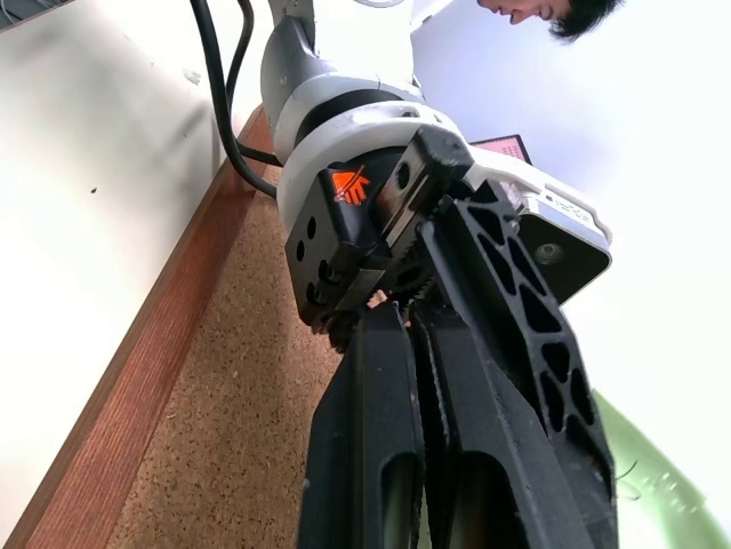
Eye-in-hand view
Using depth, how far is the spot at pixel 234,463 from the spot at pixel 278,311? ~2.8 in.
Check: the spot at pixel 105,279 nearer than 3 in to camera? Nope.
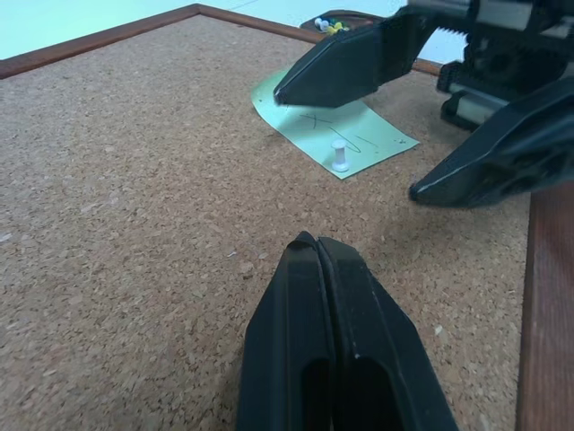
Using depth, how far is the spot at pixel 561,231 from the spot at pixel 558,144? ~2.0 in.
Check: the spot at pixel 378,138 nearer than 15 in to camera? Yep.
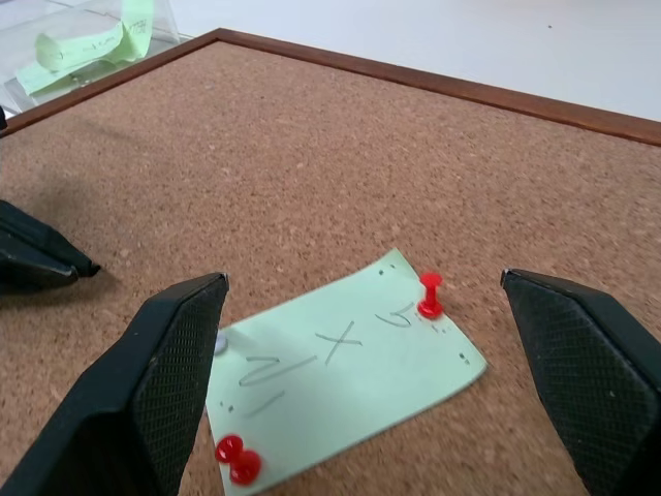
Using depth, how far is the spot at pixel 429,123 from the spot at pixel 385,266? ~4.1 in.
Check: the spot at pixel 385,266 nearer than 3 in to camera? Nope.
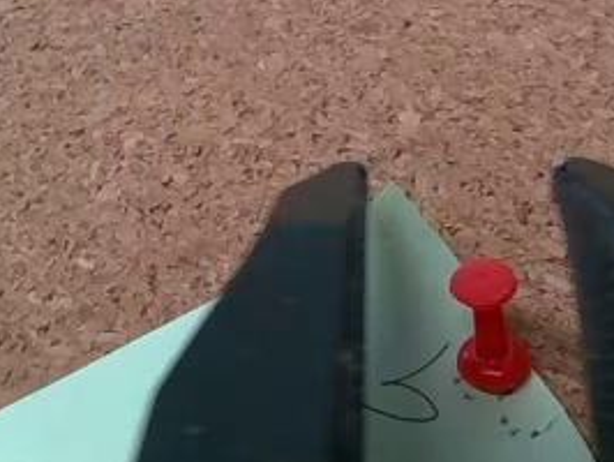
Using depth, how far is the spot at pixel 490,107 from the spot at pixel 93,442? ~2.7 in.
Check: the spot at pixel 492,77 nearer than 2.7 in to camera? Nope.
